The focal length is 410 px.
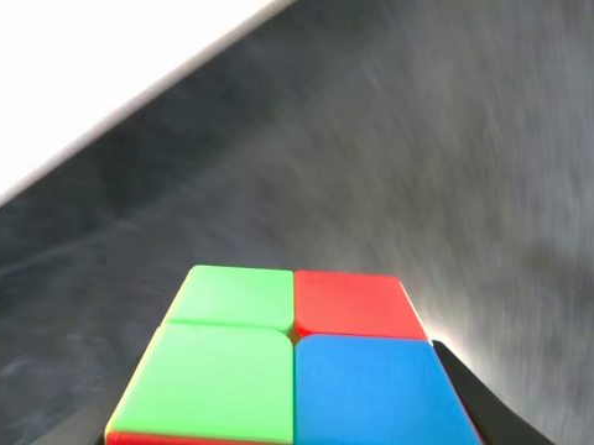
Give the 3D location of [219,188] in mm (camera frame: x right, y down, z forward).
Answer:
(-52, -23, 269)

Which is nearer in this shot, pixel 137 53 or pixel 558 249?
pixel 137 53

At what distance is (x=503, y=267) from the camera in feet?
0.882

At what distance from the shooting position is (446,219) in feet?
0.891

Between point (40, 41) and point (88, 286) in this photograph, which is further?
point (88, 286)

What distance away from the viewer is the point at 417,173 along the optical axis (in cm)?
27.4

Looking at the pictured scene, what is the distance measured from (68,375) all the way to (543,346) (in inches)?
11.98

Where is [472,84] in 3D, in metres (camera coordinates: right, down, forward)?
(0.116, -0.092, 0.282)

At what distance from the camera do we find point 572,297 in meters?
0.268

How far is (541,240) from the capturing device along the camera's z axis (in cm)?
27.2

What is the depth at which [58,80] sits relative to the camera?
0.606 feet

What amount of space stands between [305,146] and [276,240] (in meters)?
0.066

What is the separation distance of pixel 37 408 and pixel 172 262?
5.13 inches

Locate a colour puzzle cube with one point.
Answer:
[290, 365]

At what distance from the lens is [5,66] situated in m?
0.185

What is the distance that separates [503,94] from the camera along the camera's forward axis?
0.923ft

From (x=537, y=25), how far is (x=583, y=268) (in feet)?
0.540
